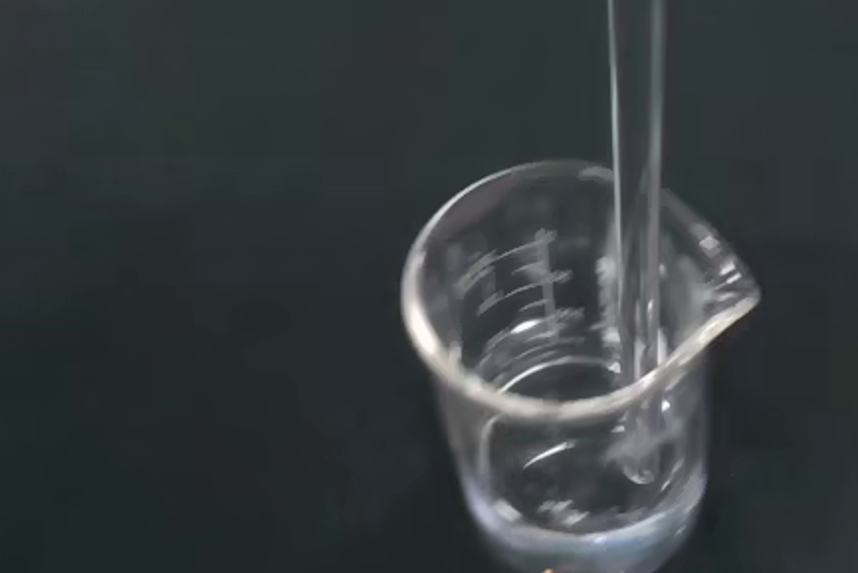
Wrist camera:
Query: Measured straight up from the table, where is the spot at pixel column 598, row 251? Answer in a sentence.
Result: The spot at pixel column 598, row 251 is 6.9 centimetres above the table.
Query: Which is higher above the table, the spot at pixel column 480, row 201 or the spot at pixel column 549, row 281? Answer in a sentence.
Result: The one that's higher is the spot at pixel column 480, row 201.
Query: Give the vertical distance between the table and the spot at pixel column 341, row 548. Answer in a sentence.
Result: The spot at pixel column 341, row 548 is 0.0 centimetres above the table.
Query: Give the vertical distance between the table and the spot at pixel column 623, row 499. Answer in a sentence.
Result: Measured up from the table, the spot at pixel column 623, row 499 is at 4.9 centimetres.
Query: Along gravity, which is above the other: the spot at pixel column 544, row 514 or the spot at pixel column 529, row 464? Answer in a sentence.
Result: Of the spot at pixel column 544, row 514 and the spot at pixel column 529, row 464, the spot at pixel column 529, row 464 is higher.
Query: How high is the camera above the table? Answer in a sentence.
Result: The camera is 31.0 centimetres above the table.
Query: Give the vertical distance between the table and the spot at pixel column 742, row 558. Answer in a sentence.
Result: Measured up from the table, the spot at pixel column 742, row 558 is at 0.0 centimetres.
